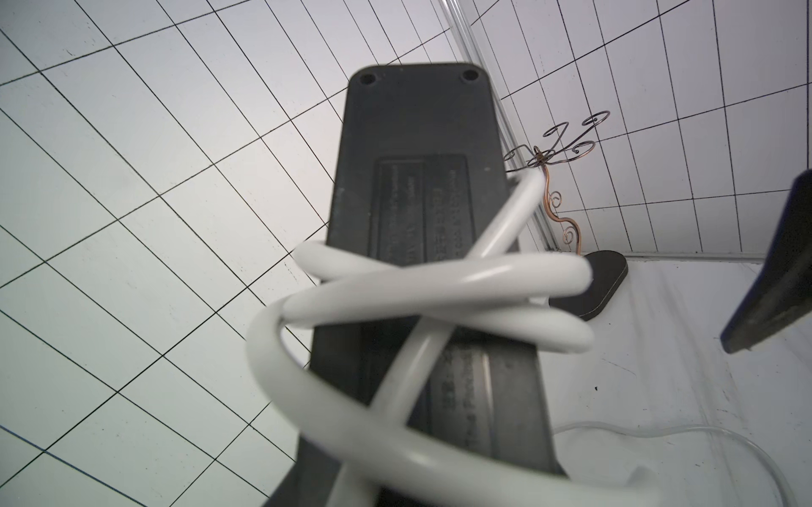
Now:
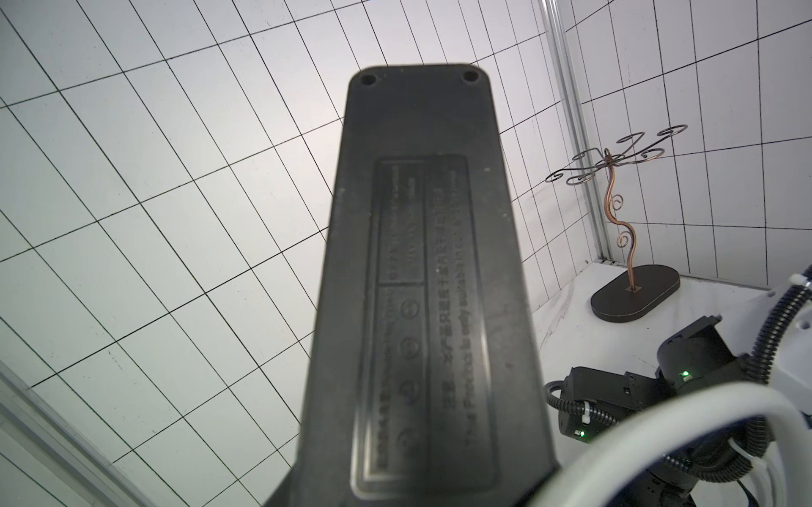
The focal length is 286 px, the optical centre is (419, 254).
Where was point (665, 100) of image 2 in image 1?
[582, 86]
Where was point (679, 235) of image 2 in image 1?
[616, 217]
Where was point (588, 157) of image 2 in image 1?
[519, 156]
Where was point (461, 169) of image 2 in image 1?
moved
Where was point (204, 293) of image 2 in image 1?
[46, 454]
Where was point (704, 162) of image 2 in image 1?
[628, 143]
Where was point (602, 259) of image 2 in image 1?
[548, 250]
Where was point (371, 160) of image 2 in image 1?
moved
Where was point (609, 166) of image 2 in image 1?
[542, 164]
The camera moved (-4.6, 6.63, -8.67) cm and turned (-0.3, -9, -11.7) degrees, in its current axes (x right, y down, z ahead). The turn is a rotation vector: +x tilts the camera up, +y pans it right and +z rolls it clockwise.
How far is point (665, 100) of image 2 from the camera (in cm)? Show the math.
In image 1: (582, 86)
Lens distortion: small, but non-square pixels can throw off triangulation
Estimated depth ≈ 60.5 cm
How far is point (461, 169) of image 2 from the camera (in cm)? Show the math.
In image 1: it moved, so can't triangulate
Estimated depth ≈ 8.2 cm
